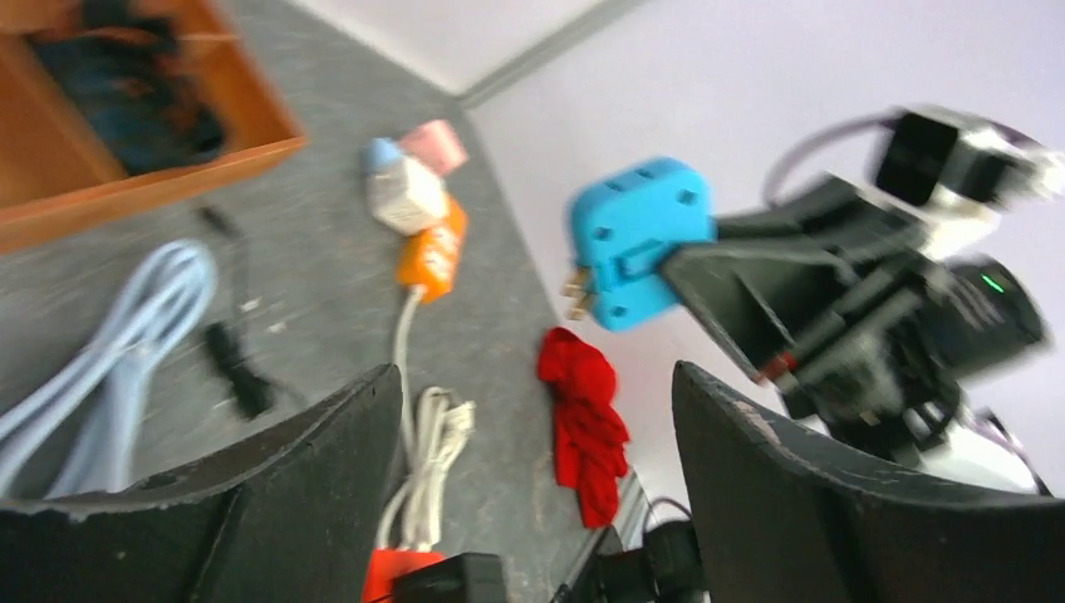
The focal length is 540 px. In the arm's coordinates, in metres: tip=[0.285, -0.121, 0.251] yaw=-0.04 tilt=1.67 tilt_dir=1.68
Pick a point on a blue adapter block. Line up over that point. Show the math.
Blue adapter block: pixel (641, 212)
Spot straight below the gripper: (74, 587)
Error right in the picture ≈ 0.019 m
Error up in the picture ≈ 0.076 m
Picture right, in the arm's axes = (cos(yaw), sin(yaw)) = (cos(-0.04), sin(-0.04)) = (0.999, -0.040)
Picture up, in the arm's axes = (-sin(yaw), cos(yaw)) = (0.040, 0.999)
Move = error right × picture right + error up × picture up = 0.019 × (0.999, -0.040) + 0.076 × (0.040, 0.999) = (0.022, 0.075) m
New position = tip + move = (0.285, -0.121) + (0.022, 0.075) = (0.307, -0.046) m
Length of the move = √(0.022² + 0.075²) = 0.078 m
Lined up to begin with (within 0.02 m)? 0.078 ≥ 0.02, so no
